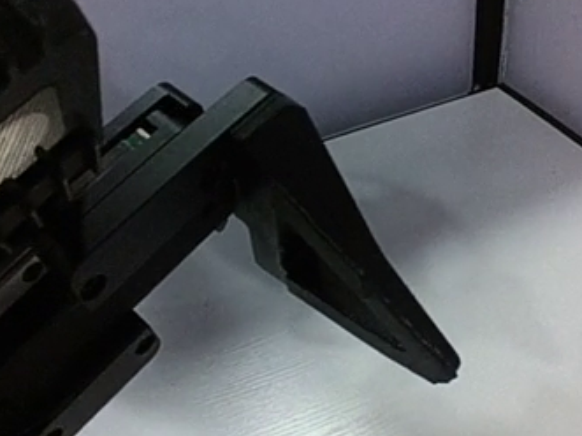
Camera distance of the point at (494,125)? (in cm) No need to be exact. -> 75 centimeters.
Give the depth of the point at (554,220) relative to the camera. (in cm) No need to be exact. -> 60 centimeters.
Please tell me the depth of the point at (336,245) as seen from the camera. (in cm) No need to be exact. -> 14 centimeters.
